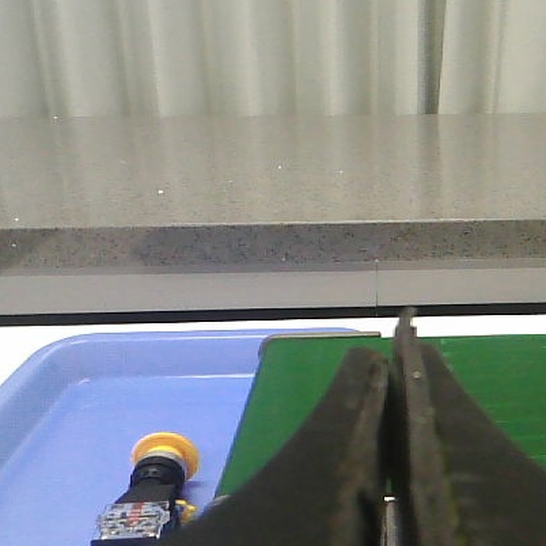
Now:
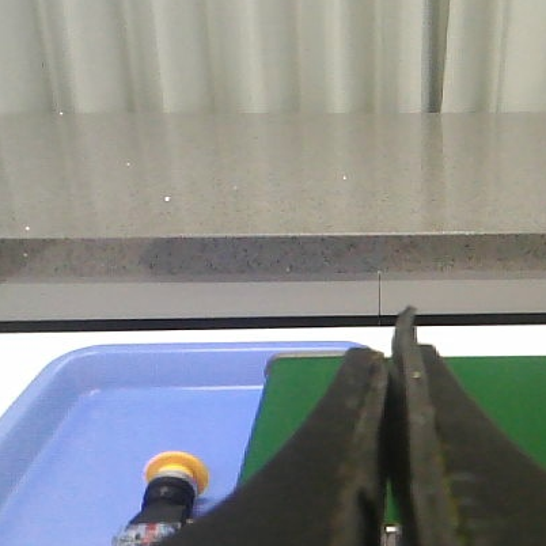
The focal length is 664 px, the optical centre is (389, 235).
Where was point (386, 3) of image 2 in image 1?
[382, 5]
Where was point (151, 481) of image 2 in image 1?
[139, 462]
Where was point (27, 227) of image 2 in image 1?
[17, 218]
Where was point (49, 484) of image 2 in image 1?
[34, 470]
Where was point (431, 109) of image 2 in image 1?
[428, 110]
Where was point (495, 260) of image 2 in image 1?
[494, 247]
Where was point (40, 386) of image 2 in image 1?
[26, 373]
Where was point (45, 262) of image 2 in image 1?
[34, 253]
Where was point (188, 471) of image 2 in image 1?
[177, 452]
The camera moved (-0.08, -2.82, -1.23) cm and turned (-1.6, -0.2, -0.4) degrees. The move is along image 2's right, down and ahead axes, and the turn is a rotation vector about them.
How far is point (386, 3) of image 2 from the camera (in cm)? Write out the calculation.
Match in image 1: (382, 5)
Lens distortion: small
Corrected for the turn = (382, 5) rotated by (1.6, 0.2, 0.4) degrees = (386, -16)
Disparity in y = -16 − 3 = -19 px
Pixels from centre = -16 − 235 = -251 px
Depth = (focal length × move down − pixels from centre × move ahead) ÷ disparity = (664 × (-2.82) − (-251) × (-1.23)) ÷ (-19) = (-1872.48 − 308.73) ÷ (-19) = -2181.21 ÷ (-19) = 114.8 cm
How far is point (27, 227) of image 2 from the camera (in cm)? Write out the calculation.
Match in image 1: (17, 218)
Lens distortion: small
Corrected for the turn = (17, 218) rotated by (1.6, 0.2, 0.4) degrees = (20, 197)
Disparity in y = 197 − 227 = -30 px
Pixels from centre = 197 − 235 = -38 px
Depth = (focal length × move down − pixels from centre × move ahead) ÷ disparity = (664 × (-2.82) − (-38) × (-1.23)) ÷ (-30) = (-1872.48 − 46.74) ÷ (-30) = -1919.22 ÷ (-30) = 64.0 cm
